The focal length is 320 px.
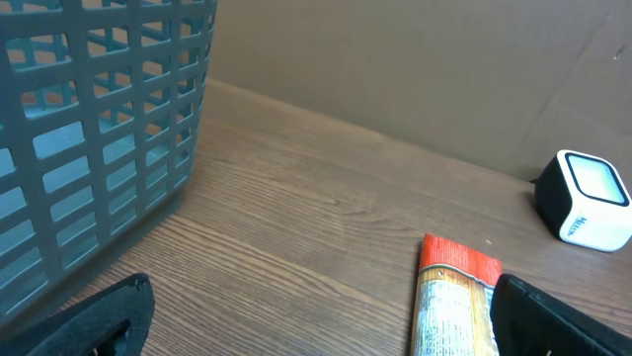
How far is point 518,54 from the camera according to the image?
0.50 m

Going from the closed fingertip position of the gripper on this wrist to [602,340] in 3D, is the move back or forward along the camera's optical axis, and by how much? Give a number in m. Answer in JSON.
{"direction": "back", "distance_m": 0.037}

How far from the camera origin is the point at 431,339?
245mm

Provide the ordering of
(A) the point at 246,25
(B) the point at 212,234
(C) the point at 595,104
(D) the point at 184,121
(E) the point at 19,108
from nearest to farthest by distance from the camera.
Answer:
(E) the point at 19,108
(D) the point at 184,121
(B) the point at 212,234
(C) the point at 595,104
(A) the point at 246,25

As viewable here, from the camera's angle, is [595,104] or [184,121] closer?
[184,121]

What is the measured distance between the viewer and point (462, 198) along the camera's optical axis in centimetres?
48.2

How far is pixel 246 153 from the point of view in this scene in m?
0.46

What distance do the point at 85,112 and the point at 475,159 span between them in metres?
0.60

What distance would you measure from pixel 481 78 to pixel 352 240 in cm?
37.5

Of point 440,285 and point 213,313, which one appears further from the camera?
point 440,285

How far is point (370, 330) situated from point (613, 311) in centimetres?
28.9

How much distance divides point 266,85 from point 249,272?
473 millimetres

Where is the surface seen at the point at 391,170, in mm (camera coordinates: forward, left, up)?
(508, -118, 13)

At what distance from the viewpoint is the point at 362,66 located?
1.931ft

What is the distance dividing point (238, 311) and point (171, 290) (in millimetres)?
59

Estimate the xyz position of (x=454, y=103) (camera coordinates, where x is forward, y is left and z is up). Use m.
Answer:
(0.563, -0.243, 0.133)

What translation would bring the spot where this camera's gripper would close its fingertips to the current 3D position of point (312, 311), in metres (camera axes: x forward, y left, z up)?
(0.180, 0.003, -0.080)

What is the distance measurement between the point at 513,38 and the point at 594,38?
104 millimetres

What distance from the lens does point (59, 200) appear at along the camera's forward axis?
0.18 metres

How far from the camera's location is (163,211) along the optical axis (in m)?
0.32

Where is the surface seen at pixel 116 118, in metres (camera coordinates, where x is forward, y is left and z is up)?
(0.208, 0.131, 0.040)

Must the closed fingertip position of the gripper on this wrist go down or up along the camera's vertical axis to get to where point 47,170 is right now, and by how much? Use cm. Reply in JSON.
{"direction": "up", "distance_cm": 3.8}

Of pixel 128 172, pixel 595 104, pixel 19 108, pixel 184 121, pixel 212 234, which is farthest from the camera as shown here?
pixel 595 104

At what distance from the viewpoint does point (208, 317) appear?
252 mm

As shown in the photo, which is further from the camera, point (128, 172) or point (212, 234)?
point (212, 234)

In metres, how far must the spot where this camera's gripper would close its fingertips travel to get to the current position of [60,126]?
0.16

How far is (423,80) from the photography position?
56.4 cm
